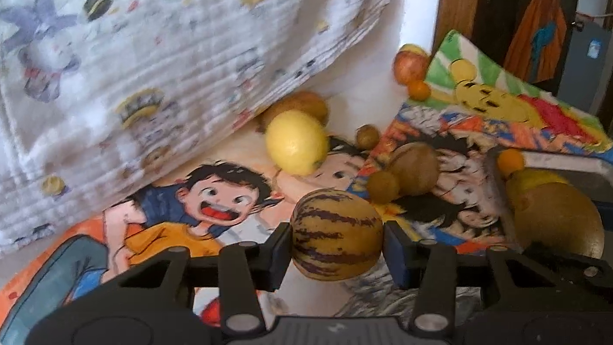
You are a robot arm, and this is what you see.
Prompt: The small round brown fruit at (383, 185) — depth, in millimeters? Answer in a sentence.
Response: The estimated depth of the small round brown fruit at (383, 185) from the camera is 261 millimeters.

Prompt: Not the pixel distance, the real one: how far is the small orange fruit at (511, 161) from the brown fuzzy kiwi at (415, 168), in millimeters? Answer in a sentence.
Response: Measured in 3D, the distance from the small orange fruit at (511, 161) to the brown fuzzy kiwi at (415, 168) is 124 millimeters.

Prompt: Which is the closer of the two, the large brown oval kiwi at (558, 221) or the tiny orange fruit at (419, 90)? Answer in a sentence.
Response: In the depth comparison of the large brown oval kiwi at (558, 221) and the tiny orange fruit at (419, 90), the closer one is the large brown oval kiwi.

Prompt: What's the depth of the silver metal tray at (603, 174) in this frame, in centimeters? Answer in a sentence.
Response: The range from the camera to the silver metal tray at (603, 174) is 30.8 centimeters.

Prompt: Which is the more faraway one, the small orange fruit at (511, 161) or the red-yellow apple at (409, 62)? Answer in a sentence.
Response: Out of the small orange fruit at (511, 161) and the red-yellow apple at (409, 62), the one further from the camera is the red-yellow apple.

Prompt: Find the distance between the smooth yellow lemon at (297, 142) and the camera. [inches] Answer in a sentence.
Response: The smooth yellow lemon at (297, 142) has a depth from the camera of 10.7 inches.

